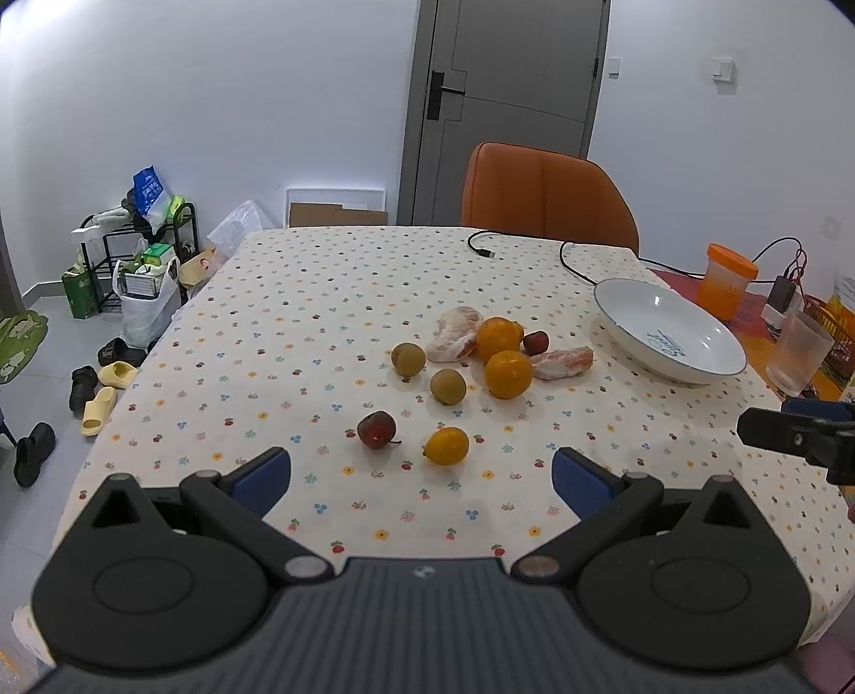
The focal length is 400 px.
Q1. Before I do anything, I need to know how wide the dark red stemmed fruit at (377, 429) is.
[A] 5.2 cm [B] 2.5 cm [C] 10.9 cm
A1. [B] 2.5 cm

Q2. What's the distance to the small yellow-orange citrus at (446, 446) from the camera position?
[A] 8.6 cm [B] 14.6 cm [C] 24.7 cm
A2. [C] 24.7 cm

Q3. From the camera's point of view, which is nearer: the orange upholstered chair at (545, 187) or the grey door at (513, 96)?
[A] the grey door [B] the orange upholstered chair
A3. [B] the orange upholstered chair

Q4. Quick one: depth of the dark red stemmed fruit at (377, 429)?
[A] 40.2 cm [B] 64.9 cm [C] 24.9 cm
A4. [C] 24.9 cm

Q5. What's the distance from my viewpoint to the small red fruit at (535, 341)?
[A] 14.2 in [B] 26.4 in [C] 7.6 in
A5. [A] 14.2 in

